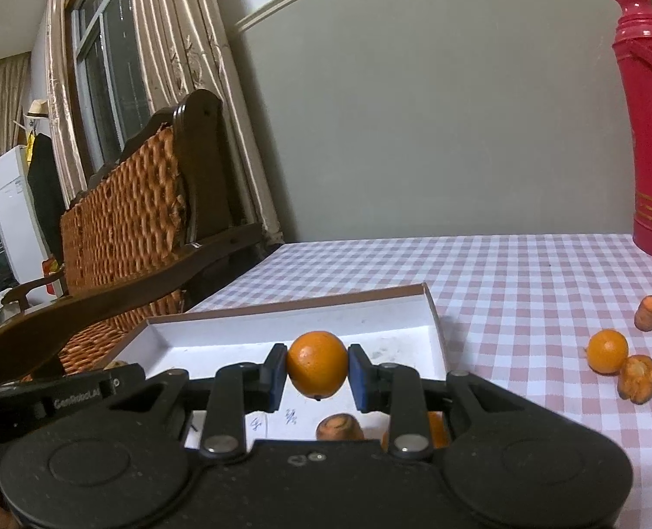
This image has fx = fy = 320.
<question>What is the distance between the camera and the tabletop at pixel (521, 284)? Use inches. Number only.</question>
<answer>12.5</answer>
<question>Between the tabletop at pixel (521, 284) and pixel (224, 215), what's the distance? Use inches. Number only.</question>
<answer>23.0</answer>
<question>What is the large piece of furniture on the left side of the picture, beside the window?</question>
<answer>A wooden bench with a woven back</answer>
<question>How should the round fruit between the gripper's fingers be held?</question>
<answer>Gently, to avoid crushing it</answer>
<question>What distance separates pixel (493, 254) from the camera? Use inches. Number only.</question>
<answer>16.0</answer>
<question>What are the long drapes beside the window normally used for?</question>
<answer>Blocking light and providing privacy</answer>
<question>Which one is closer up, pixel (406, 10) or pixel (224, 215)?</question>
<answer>pixel (406, 10)</answer>
